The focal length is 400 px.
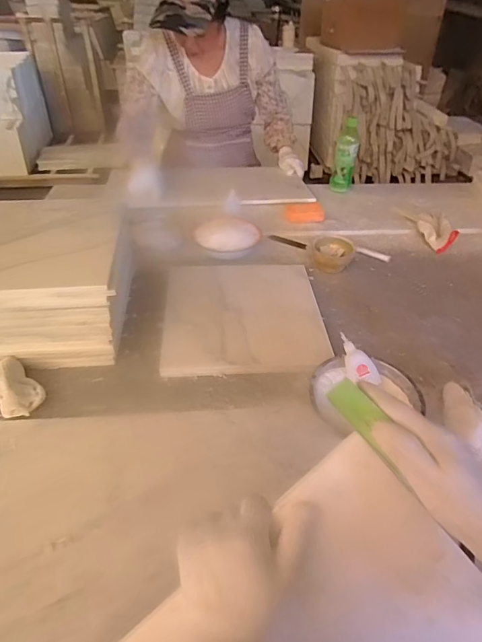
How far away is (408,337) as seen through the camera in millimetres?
769

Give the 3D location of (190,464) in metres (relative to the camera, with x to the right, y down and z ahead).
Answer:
(-0.069, 0.198, 0.552)

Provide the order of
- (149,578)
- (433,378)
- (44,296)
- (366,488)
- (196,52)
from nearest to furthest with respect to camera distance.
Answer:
(366,488) → (149,578) → (44,296) → (433,378) → (196,52)

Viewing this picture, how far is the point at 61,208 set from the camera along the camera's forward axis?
0.76 meters

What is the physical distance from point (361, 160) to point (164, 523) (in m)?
2.71

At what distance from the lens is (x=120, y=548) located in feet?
1.56

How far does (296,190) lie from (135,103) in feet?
1.81

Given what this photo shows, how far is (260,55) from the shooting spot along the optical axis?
3.914 ft

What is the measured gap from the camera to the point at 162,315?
77.6 centimetres

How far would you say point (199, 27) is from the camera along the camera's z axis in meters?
0.96

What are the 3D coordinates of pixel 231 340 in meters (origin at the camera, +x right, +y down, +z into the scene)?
(-0.018, 0.035, 0.719)

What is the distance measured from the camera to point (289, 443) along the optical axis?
1.924 ft

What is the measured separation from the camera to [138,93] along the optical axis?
3.916ft

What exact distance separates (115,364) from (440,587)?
0.54 meters

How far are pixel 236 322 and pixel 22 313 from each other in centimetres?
35.3

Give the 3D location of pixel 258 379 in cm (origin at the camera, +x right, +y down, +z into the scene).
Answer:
(3.0, 9.9, 67.3)

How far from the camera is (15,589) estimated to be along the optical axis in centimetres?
43.7

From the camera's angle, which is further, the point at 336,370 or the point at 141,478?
the point at 336,370

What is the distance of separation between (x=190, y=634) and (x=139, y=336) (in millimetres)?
490

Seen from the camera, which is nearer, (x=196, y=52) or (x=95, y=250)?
(x=95, y=250)

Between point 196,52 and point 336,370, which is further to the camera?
point 196,52

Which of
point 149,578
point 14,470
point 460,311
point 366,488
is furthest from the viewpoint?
point 460,311

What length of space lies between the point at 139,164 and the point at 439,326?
101.3 cm
